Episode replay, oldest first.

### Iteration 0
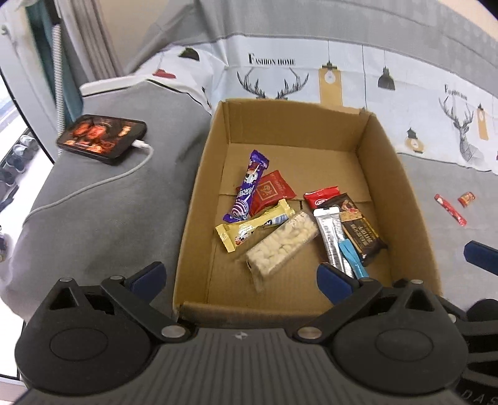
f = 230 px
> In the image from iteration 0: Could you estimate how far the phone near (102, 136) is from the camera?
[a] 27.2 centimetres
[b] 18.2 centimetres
a
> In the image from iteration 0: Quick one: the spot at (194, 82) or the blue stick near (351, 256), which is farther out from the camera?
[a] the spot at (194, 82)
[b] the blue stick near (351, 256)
a

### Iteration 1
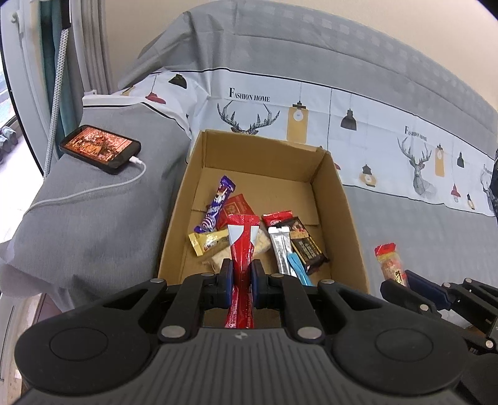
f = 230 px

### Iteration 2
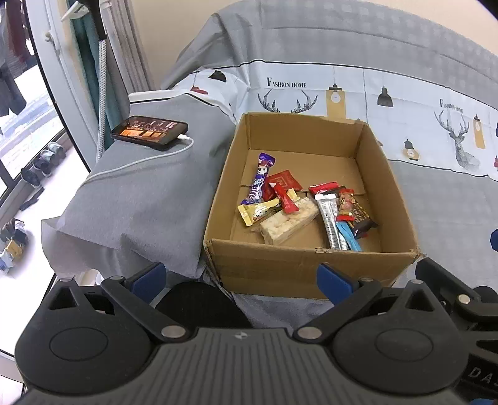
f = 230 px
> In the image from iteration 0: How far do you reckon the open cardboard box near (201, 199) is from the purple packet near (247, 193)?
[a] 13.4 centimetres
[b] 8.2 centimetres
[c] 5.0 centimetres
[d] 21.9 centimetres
b
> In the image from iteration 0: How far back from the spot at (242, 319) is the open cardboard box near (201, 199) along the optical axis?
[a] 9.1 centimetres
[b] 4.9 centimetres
a
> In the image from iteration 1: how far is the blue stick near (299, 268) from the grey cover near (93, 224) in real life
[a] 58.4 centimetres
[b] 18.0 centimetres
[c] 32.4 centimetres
c
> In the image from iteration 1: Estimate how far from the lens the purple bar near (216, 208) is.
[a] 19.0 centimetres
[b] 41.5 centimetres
b
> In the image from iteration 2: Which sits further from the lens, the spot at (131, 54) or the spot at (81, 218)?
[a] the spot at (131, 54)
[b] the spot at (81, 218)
a
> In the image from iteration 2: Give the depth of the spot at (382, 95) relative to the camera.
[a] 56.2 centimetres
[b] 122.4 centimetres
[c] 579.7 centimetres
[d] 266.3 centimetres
a
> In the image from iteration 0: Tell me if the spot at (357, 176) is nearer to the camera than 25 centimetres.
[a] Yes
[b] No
b
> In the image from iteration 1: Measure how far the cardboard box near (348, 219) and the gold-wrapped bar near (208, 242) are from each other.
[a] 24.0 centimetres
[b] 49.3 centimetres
a
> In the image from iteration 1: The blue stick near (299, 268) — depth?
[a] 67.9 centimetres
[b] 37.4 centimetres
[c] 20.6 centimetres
b
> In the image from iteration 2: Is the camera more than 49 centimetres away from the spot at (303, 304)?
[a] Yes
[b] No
b
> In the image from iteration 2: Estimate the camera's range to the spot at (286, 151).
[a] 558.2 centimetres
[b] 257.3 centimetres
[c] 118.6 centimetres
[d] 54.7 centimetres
d
